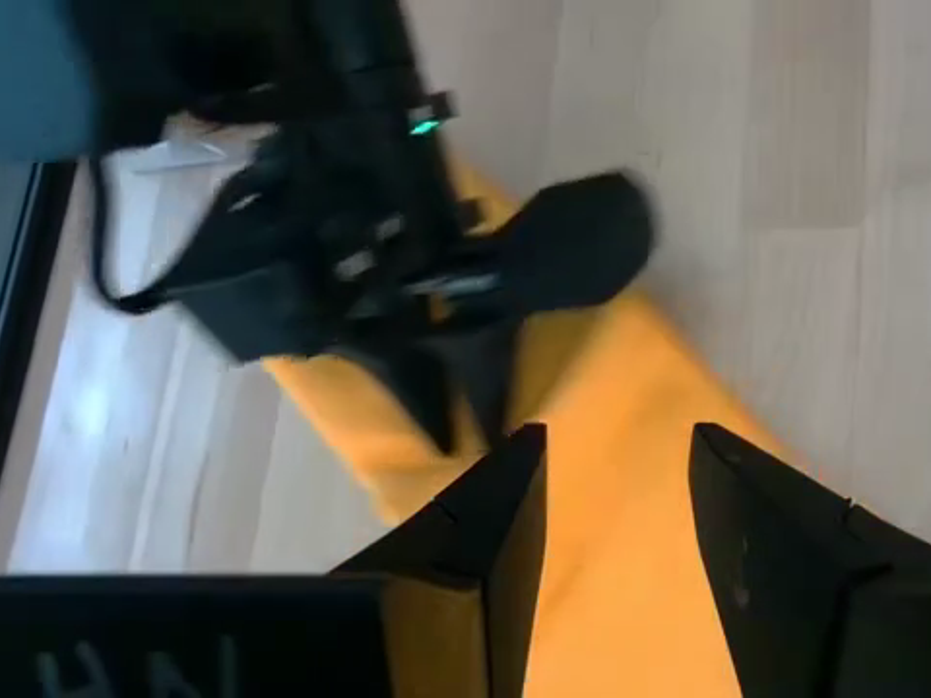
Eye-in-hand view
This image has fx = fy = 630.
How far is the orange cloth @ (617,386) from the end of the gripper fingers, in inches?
Roughly 5.9 in
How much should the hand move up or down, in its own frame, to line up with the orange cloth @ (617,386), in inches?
1.8 in down
